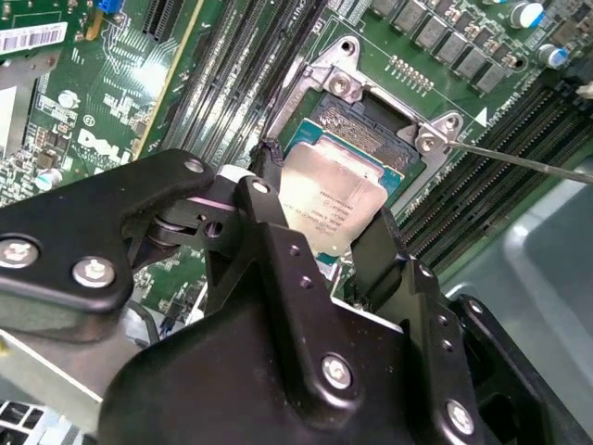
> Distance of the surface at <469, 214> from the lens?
Approximately 0.184m.
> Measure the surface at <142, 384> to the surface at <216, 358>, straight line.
Approximately 0.013m.
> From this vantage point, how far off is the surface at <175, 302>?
Approximately 0.232m.
